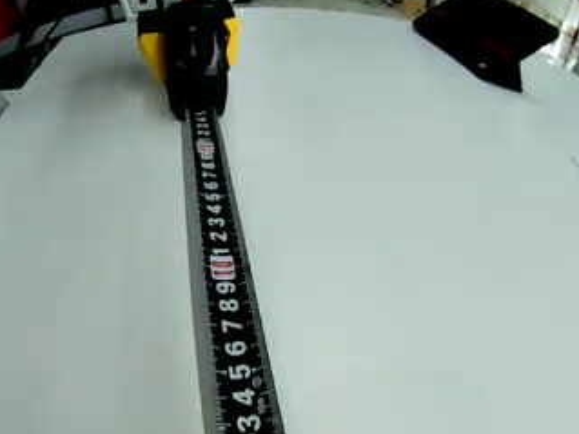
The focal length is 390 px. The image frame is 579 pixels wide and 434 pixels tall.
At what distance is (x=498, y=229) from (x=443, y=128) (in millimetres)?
119

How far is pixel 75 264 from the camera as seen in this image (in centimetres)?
17.3

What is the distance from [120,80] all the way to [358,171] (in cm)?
26.4

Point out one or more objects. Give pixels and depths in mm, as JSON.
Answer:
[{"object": "case", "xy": [191, 46], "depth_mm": 254}, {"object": "blade", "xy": [227, 333], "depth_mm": 149}]

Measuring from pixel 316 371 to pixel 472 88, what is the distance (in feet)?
1.304

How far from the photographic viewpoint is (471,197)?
243mm

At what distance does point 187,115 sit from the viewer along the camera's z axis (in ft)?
0.893

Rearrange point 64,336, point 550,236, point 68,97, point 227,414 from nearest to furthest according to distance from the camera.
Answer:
point 227,414 < point 64,336 < point 550,236 < point 68,97

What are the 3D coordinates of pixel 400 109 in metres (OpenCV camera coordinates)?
(0.097, -0.097, 0.323)

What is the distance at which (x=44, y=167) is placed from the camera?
237 mm

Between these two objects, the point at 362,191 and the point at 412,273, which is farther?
the point at 362,191

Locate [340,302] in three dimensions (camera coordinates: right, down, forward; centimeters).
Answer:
(2.4, 3.9, 17.3)

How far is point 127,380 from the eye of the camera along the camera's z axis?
13.5cm

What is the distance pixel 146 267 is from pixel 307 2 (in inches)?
158.53

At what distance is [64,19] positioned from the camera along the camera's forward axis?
931mm

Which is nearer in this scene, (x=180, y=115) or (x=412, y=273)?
(x=412, y=273)

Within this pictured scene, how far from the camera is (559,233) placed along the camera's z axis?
234mm

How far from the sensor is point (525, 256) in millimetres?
211
